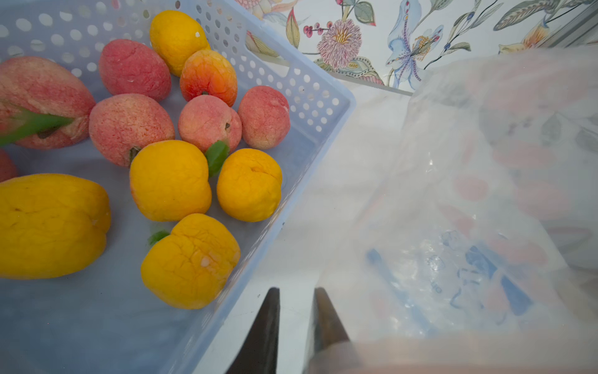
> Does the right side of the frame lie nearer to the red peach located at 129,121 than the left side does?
no
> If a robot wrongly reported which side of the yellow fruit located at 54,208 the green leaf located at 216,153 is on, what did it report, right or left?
left
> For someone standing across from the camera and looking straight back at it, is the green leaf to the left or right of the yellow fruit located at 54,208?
left
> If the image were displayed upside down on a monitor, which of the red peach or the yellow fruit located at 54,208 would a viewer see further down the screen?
the red peach
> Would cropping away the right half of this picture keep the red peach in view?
yes
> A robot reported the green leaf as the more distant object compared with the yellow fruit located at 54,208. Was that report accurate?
yes
